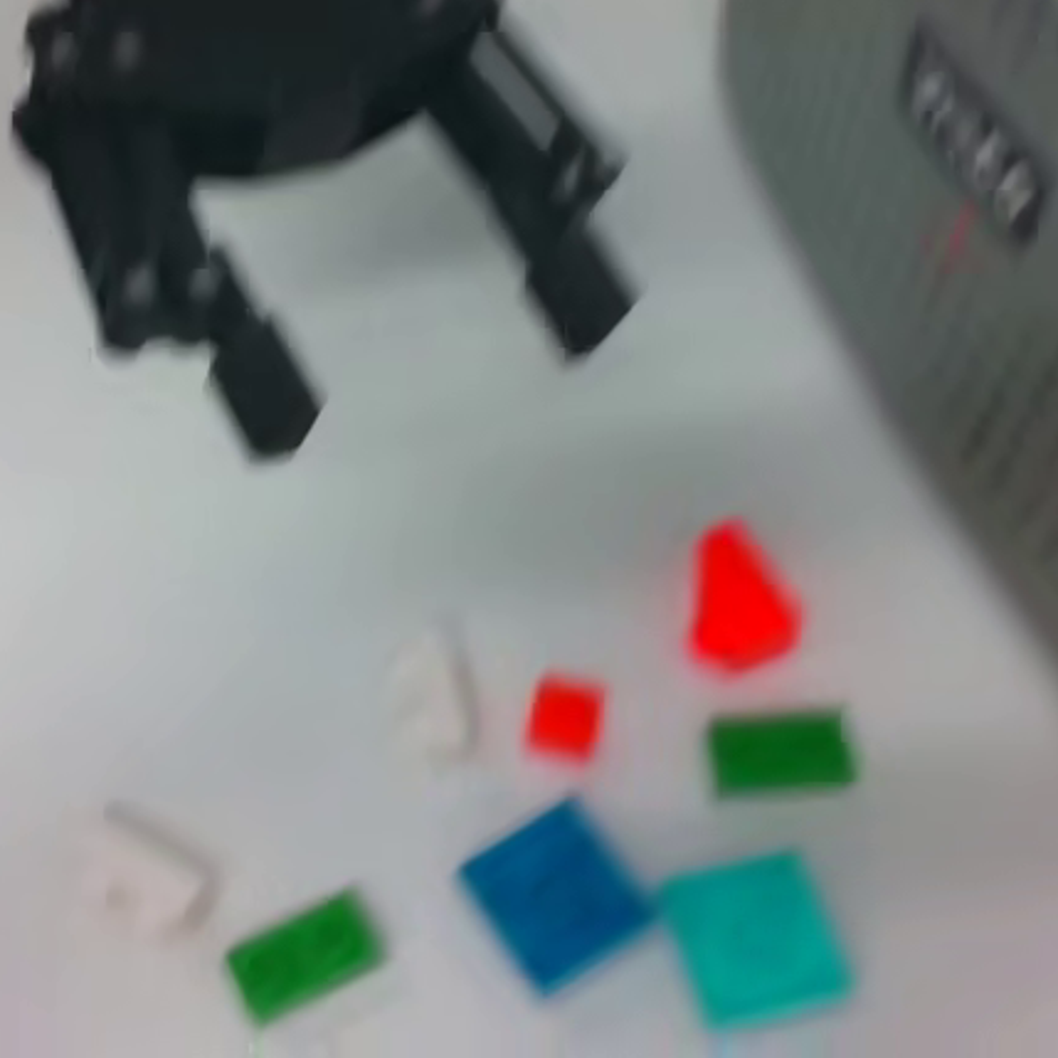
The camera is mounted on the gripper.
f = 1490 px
the green block at (321, 948) major axis length ... 3.0 centimeters
gripper opening for the green block at (321, 948) ... 1.7 centimeters
breadth of the blue block at (558, 896) ... 2.9 centimeters
